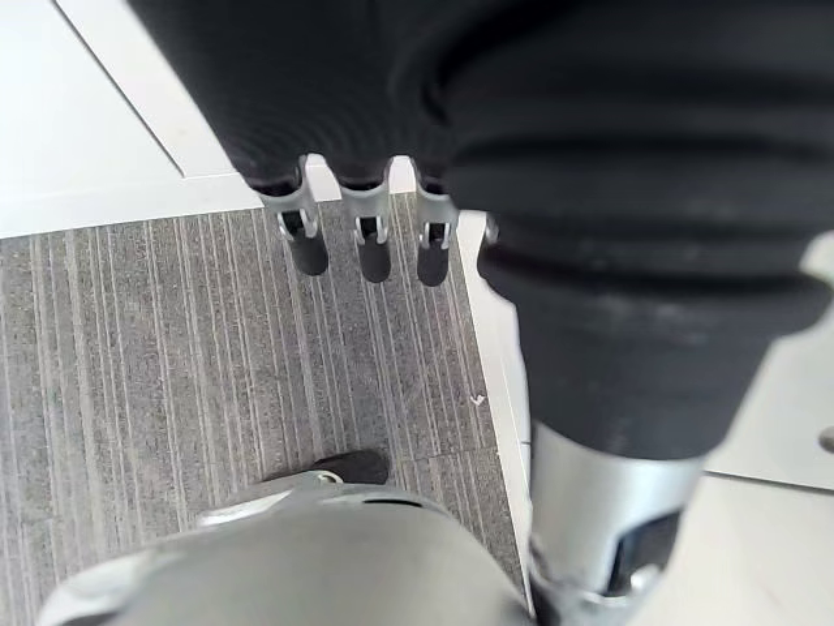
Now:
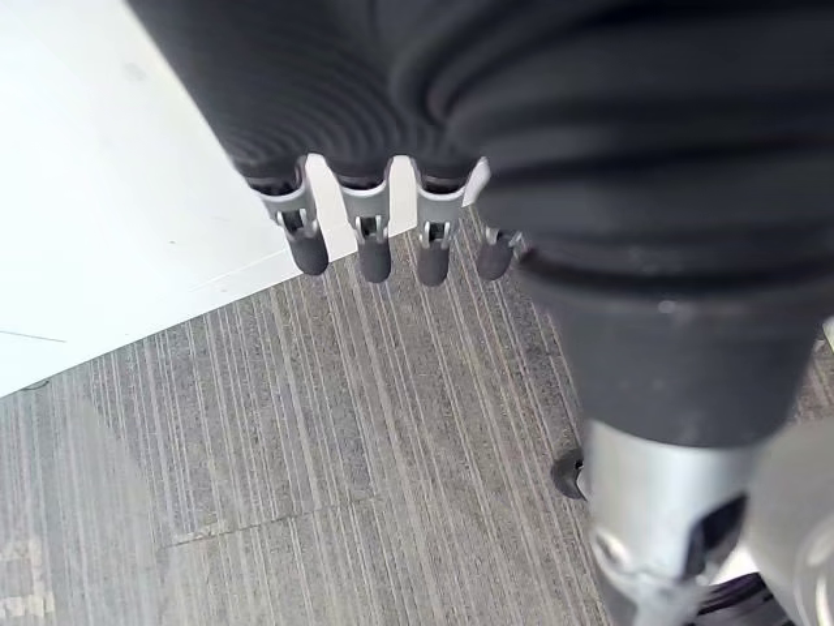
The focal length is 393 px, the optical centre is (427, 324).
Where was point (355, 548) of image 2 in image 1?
[19, 576]
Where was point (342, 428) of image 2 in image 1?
[24, 434]
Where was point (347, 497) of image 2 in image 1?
[17, 516]
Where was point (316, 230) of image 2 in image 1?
on the gripper
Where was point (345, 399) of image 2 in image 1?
[36, 402]
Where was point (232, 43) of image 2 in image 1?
on the gripper
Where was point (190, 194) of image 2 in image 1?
out of view
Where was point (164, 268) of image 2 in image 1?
out of view
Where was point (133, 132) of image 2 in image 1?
out of view
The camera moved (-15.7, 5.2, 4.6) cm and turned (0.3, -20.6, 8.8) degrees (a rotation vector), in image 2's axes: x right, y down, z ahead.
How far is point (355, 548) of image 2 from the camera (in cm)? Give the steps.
Same point in image 1: (19, 576)
Lens distortion: too large to triangulate
Depth by eye ~ 57.5 cm
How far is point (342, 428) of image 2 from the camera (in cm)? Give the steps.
Same point in image 1: (24, 434)
Lens distortion: small
Without the rotation = (24, 434) rotated by (-0.3, 20.6, -8.8) degrees = (257, 449)
Shift in x = 257 - 342 = -85 px
Pixels from centre = 257 - 427 = -170 px
Depth = (focal length * move right - pixels from centre * move ahead) / shift = (393 * (-15.7) - (-170) * 4.6) / (-85) = (-6170.1 - (-782)) / (-85) = -5388.1 / (-85) = 63.4 cm
